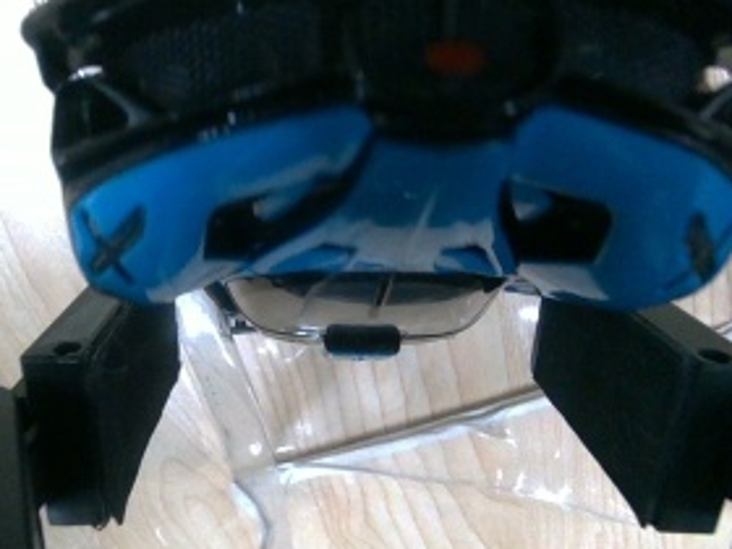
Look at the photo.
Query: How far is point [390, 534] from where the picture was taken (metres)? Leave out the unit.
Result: 0.251
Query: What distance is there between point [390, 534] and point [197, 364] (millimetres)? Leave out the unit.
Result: 123
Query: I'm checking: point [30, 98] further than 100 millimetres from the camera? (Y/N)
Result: Y.
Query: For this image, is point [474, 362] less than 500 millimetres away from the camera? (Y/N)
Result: Y.
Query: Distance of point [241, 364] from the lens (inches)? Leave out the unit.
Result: 7.6
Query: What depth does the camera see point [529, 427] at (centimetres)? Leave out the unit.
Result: 23.7
